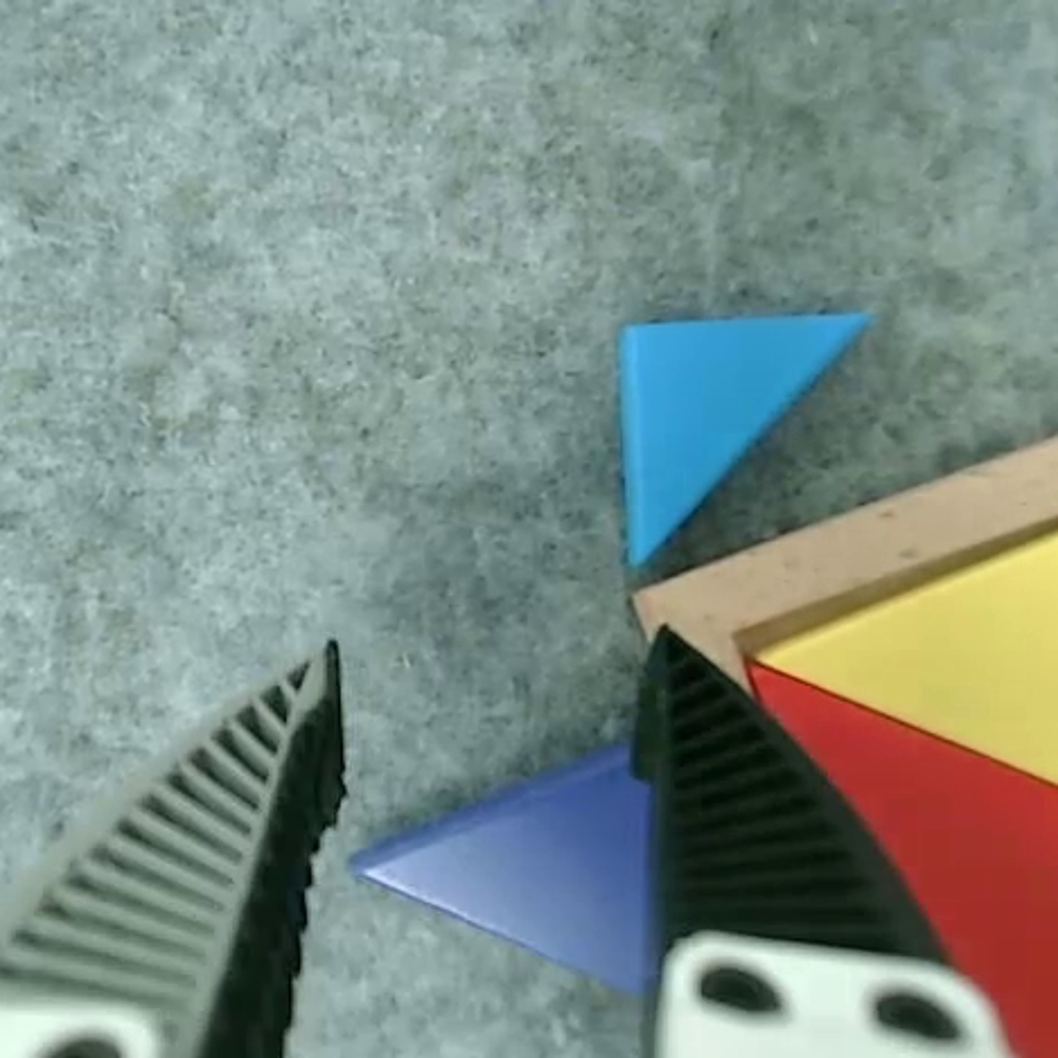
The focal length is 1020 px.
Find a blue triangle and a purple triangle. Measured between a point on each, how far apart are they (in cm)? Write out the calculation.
Blue triangle: pixel (707, 404), depth ≈ 14.3 cm
Purple triangle: pixel (531, 869), depth ≈ 14.5 cm
Gap across the image ≈ 7.0 cm
Depth gap = 14.5 − 14.3 = 0.2 cm
Distance = √(gap across the image² + depth gap²) = √(7.0² + 0.2²) = 7.0 cm
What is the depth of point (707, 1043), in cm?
7.0
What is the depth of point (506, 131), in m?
0.160
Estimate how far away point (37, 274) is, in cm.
16.7
